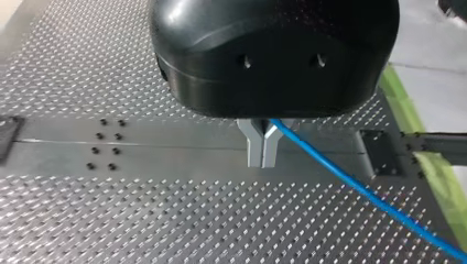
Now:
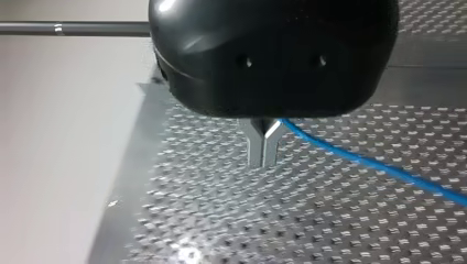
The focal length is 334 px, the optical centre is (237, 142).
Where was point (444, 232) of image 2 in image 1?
out of view
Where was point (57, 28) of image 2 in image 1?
out of view
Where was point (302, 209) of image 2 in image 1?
out of view
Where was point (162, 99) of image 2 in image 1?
out of view
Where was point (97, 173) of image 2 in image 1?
out of view
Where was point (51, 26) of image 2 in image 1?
out of view
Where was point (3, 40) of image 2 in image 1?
out of view
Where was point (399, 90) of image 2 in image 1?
[170, 168]
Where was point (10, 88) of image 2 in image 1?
out of view
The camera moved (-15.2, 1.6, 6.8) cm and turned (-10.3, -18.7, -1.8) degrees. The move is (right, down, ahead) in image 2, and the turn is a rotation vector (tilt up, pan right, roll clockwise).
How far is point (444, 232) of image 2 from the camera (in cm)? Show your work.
Match in image 1: out of view, so can't triangulate
Depth by eye ≈ 36.3 cm
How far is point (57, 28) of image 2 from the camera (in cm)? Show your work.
Match in image 1: out of view, so can't triangulate
Depth by eye ≈ 69.2 cm
